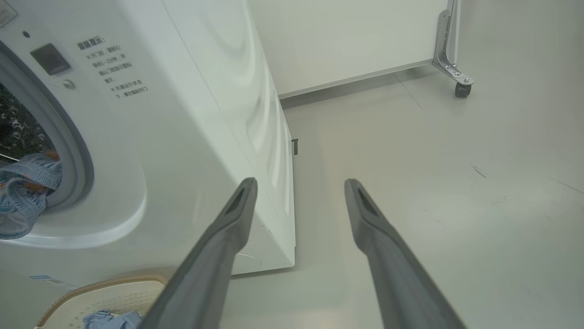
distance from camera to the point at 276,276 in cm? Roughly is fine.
44
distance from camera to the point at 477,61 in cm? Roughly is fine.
79
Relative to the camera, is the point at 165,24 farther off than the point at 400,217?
Nope
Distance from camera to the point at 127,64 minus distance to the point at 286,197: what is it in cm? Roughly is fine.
-31
